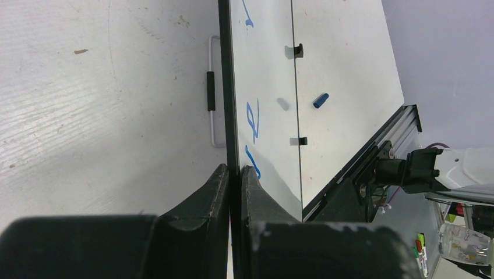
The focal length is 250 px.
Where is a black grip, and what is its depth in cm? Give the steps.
Pixel: (210, 75)
Endpoints: (210, 71), (211, 110)
Size in pixels = sqrt((211 - 210)^2 + (110 - 71)^2) = 39 px
Actual size: about 5.2 cm
Distance = focal length * actual size / size in pixels = 250 * 5.2 / 39 = 33.3 cm
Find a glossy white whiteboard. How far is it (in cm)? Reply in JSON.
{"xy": [261, 17], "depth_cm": 18.9}
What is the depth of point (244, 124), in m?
0.147
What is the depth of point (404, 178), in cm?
52.3
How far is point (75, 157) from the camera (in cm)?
24.7
